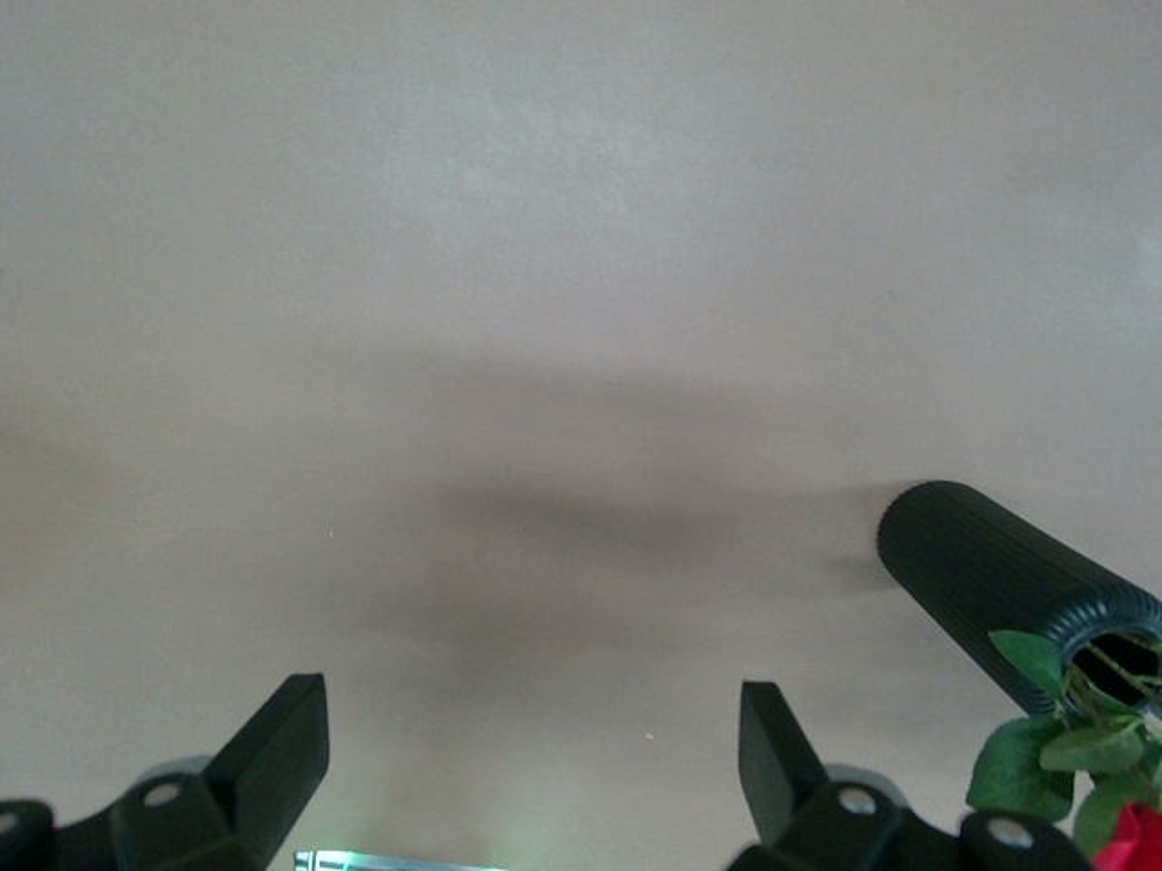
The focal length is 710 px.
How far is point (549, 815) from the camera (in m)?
0.627
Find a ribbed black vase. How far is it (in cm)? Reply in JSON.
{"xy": [983, 570], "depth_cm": 44.4}
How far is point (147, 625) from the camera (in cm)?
56.0
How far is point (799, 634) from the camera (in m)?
0.587
